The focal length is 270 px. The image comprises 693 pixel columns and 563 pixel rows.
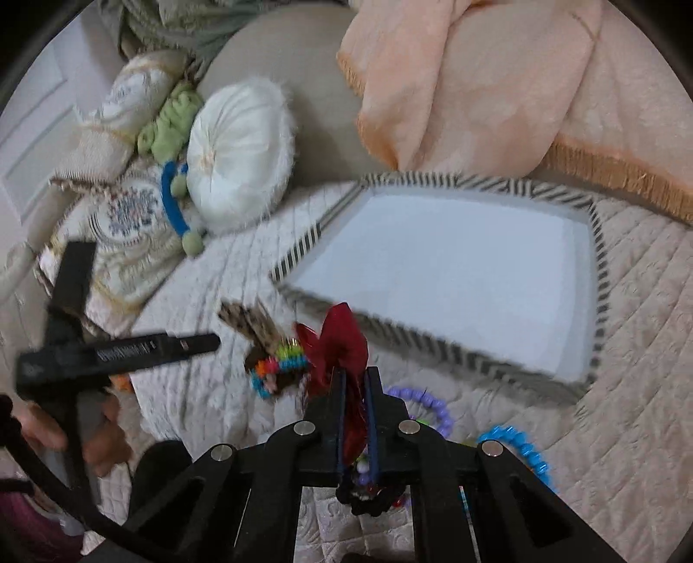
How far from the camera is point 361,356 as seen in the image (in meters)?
0.145

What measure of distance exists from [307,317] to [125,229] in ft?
2.150

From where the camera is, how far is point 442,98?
11.24 inches

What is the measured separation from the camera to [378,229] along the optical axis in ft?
1.095

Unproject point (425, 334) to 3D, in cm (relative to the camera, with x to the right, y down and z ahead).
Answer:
(5.4, 1.8, 18.1)

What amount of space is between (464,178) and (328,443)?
1.079 ft

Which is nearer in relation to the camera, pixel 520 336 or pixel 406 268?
pixel 520 336

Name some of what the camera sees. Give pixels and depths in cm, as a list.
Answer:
- red hair bow (343, 338): 14.8 cm

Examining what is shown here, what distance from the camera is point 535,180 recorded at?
28.6 centimetres

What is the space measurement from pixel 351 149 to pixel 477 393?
502 millimetres

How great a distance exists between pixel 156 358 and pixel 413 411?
0.589 ft

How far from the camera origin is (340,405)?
3.65 inches

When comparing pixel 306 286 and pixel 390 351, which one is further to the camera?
pixel 306 286

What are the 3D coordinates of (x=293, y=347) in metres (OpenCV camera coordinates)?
(-0.047, 0.035, 0.229)

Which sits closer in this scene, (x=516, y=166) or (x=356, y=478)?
(x=356, y=478)

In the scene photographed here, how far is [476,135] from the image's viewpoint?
0.290 m

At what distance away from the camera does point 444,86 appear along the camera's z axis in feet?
0.886

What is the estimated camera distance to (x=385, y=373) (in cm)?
21.1
